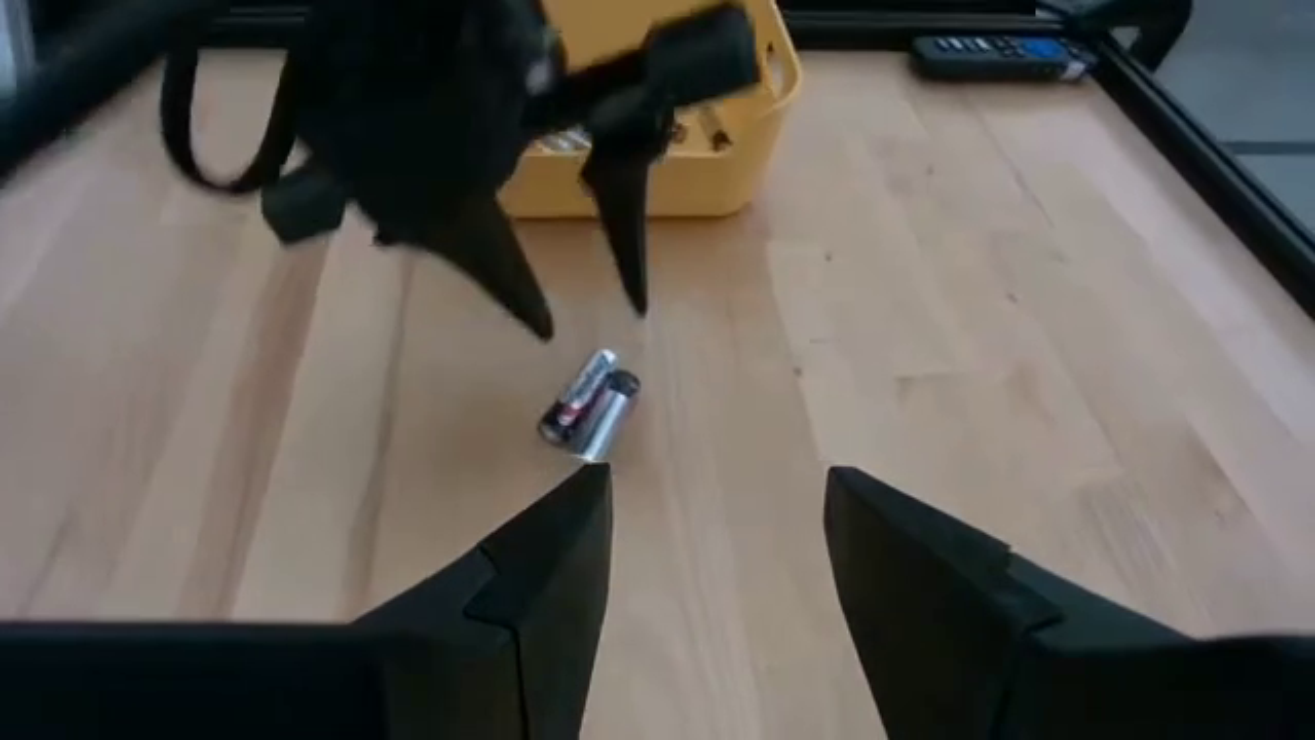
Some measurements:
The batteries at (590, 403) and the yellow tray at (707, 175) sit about 14.0 centimeters from each other.
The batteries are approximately 2.9 centimeters in width.
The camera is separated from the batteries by 29.7 centimeters.
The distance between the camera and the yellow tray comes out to 34.8 centimeters.
